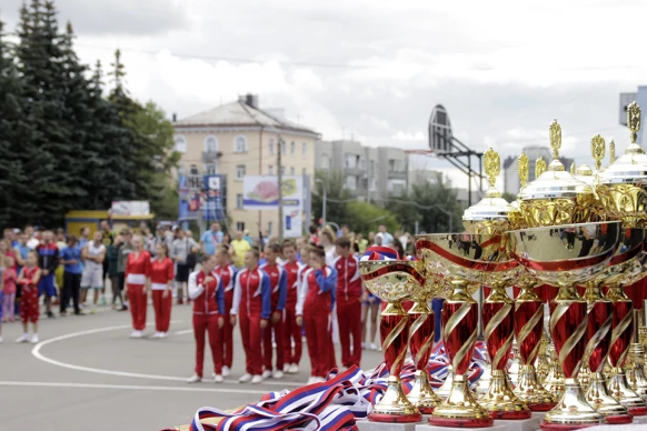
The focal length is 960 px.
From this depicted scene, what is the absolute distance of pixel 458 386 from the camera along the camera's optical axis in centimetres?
316

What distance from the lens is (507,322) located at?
3.37 metres

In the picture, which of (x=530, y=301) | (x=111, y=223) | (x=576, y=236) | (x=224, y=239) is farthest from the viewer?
(x=111, y=223)

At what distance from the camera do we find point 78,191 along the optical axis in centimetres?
4834

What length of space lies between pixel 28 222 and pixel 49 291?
894 inches

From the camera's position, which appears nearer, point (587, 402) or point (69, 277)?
point (587, 402)

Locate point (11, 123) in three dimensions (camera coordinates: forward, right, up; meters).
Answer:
(44.23, -14.32, 4.21)

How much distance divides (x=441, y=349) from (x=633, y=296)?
1587 millimetres

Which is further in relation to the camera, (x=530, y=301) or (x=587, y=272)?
(x=530, y=301)

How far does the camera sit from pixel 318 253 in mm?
12911

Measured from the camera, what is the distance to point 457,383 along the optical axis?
3164 millimetres

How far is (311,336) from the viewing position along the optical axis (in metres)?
12.9

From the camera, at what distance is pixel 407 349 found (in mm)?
3383

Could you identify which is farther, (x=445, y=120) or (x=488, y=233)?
(x=445, y=120)

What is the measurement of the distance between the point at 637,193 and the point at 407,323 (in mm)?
906

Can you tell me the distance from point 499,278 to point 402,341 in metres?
0.40

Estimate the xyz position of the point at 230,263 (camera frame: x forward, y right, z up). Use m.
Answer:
(14.49, -1.40, -0.73)

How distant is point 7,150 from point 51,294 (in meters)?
22.5

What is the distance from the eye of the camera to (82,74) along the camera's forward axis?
50500mm

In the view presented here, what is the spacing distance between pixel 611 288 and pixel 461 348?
530 millimetres

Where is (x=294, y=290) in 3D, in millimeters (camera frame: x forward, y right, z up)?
(14110, -432, -1100)

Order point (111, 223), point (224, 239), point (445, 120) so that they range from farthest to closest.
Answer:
1. point (111, 223)
2. point (224, 239)
3. point (445, 120)

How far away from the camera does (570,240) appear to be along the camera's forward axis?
2.85 metres
